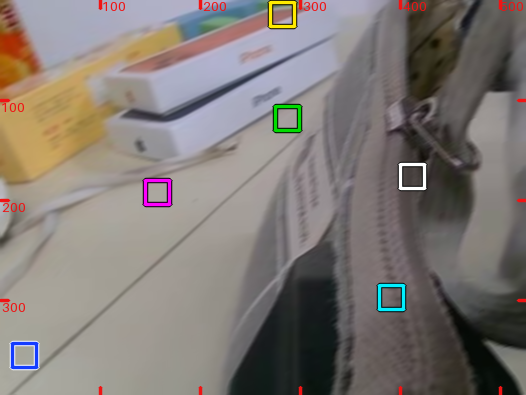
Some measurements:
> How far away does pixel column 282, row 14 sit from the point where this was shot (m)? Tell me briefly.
Pixel column 282, row 14 sits 0.482 metres from the camera.
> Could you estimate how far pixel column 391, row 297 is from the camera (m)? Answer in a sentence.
From the viewpoint of this photo, pixel column 391, row 297 is 0.060 metres away.
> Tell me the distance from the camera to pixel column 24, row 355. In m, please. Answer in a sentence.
The estimated depth of pixel column 24, row 355 from the camera is 0.242 metres.
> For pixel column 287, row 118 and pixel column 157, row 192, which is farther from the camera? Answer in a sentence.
Looking at pixel column 287, row 118 and pixel column 157, row 192, the one further back is pixel column 287, row 118.
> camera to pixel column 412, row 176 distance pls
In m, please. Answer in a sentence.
The range from the camera to pixel column 412, row 176 is 0.075 metres.
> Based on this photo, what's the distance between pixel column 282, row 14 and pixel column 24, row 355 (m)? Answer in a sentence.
The distance separating pixel column 282, row 14 and pixel column 24, row 355 is roughly 0.348 metres.
